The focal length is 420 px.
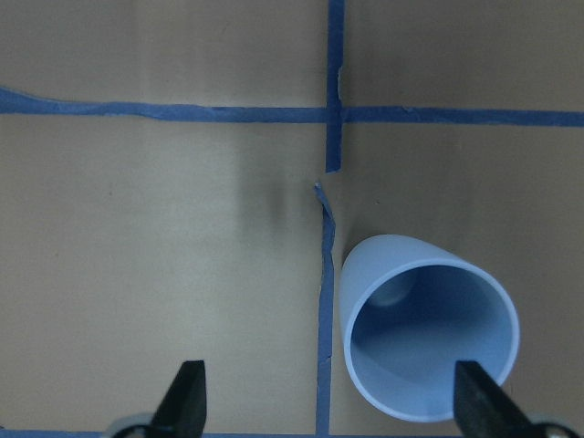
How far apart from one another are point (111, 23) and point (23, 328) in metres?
0.215

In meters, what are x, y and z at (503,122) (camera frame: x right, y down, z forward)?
(0.136, -0.064, 0.275)

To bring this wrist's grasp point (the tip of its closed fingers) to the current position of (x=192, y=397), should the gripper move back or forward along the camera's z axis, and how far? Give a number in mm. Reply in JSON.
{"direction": "back", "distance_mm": 33}

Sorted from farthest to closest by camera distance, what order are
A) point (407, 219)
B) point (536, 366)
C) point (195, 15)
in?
1. point (536, 366)
2. point (407, 219)
3. point (195, 15)

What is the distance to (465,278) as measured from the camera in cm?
22.5

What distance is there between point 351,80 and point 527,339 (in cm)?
22.2

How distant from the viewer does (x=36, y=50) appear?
26.1 cm

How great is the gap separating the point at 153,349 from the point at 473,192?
0.246 m

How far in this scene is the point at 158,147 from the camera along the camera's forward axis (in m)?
0.274

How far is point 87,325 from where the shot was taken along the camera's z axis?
11.66 inches

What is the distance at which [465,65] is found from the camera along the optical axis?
0.878 feet

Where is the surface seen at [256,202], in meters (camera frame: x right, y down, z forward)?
(-0.025, -0.012, 0.282)

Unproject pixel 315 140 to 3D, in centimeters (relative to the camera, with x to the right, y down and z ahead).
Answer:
(1.4, -5.2, 27.5)

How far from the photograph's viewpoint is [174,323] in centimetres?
29.7

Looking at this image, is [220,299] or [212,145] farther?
[220,299]

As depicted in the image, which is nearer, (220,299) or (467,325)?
(467,325)

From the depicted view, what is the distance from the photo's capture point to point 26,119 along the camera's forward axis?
0.882 feet

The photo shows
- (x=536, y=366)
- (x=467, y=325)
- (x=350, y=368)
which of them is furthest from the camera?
(x=536, y=366)

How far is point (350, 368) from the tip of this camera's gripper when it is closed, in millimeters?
37

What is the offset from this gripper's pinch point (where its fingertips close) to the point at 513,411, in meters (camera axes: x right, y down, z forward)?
(0.046, -0.006, -0.048)

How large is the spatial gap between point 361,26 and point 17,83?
0.218 meters

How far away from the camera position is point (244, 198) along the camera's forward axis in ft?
0.923

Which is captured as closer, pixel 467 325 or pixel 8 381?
pixel 467 325

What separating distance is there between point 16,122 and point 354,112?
216 millimetres

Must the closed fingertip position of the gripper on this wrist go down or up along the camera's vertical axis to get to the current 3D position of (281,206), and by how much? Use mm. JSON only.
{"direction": "up", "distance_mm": 67}

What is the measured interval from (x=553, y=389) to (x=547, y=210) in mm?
136

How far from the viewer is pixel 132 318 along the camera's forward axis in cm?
29.6
